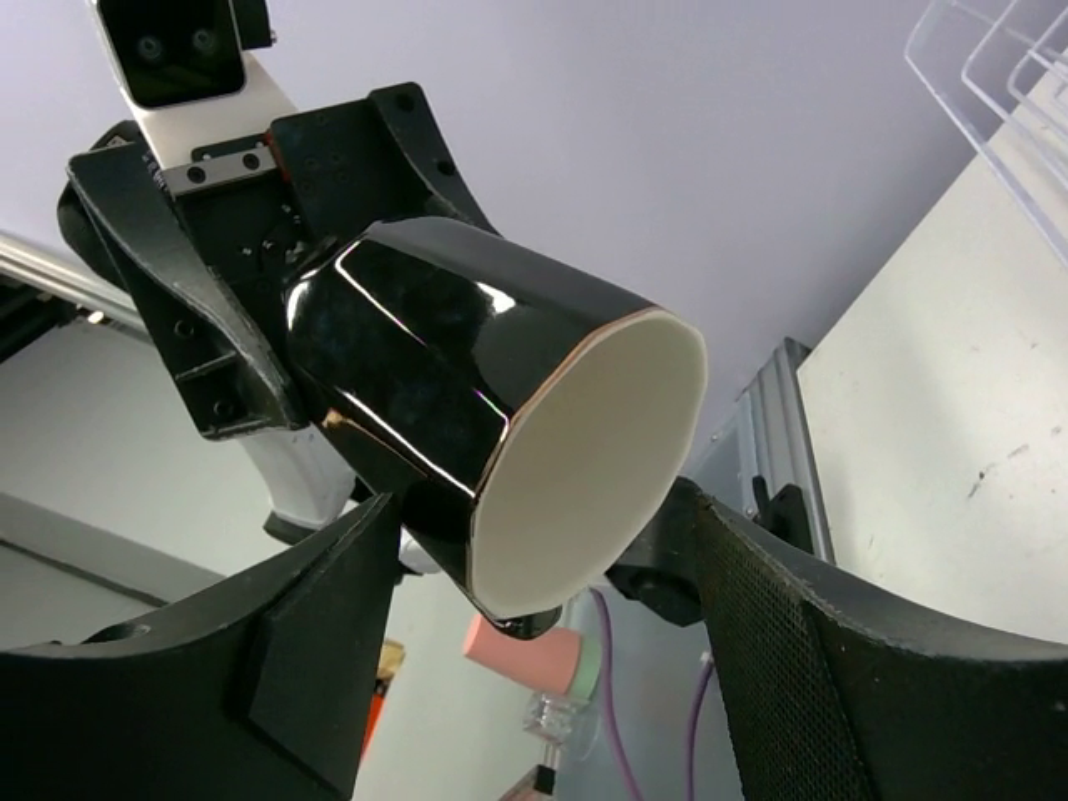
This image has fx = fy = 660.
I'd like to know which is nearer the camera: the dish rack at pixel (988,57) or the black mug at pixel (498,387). black mug
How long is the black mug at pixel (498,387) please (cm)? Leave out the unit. 11
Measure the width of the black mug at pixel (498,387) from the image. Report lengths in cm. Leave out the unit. 7
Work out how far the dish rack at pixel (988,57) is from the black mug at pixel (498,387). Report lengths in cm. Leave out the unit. 55
